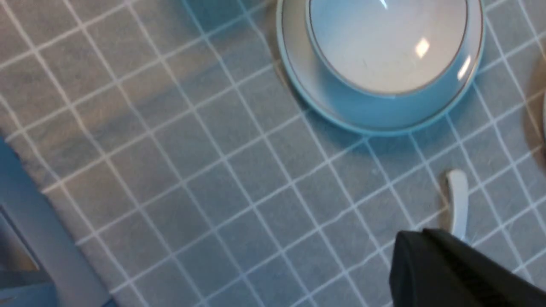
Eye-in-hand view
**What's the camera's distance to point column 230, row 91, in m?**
0.319 metres

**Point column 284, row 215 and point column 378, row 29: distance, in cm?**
17.9 centimetres

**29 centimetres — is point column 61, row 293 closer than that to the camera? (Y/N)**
N

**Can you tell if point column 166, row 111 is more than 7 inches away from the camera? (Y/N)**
Y

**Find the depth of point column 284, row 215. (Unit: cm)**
33.6 centimetres

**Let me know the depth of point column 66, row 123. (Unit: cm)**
29.9 centimetres

